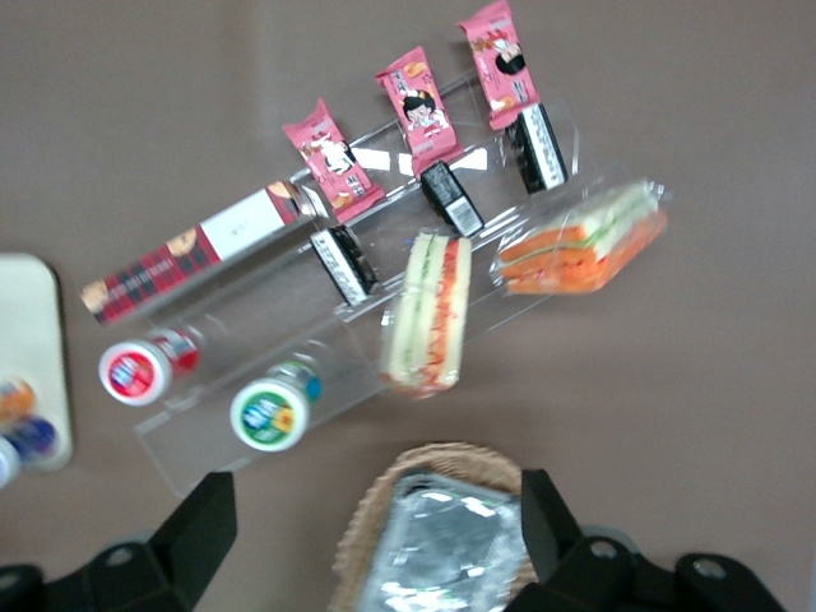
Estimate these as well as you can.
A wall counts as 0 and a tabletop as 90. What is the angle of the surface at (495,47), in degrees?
About 87 deg
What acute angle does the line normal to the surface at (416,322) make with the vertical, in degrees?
About 45 deg
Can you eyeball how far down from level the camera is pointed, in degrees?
About 83 deg
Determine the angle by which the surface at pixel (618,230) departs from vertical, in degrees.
About 46 deg
